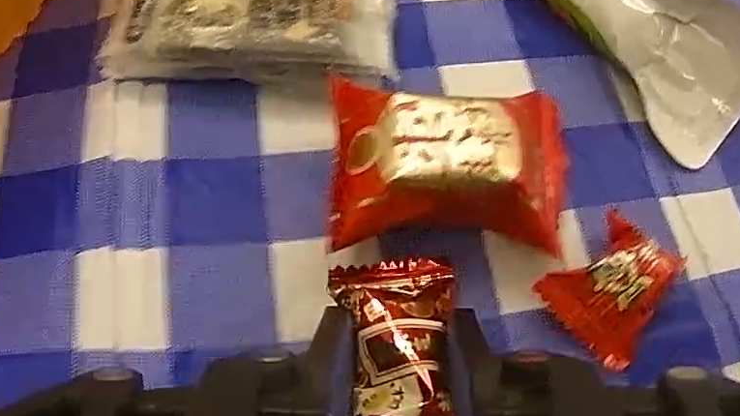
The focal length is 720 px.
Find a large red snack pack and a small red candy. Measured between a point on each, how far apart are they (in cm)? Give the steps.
Large red snack pack: at (444, 166), depth: about 17.1 cm
Small red candy: at (604, 300), depth: about 17.1 cm
Difference across the image: about 5.2 cm
Depth difference = 17.1 - 17.1 = 0.0 cm
Straight-line distance = sqrt(difference across the image^2 + depth difference^2) = sqrt(5.2^2 + 0.0^2) = 5.2 cm
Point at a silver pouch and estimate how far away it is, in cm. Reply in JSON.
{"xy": [633, 12], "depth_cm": 21.9}
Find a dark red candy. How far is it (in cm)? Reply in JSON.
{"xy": [399, 368], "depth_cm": 14.1}
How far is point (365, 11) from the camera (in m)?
0.209
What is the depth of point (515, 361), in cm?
10.7
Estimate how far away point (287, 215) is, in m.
0.190
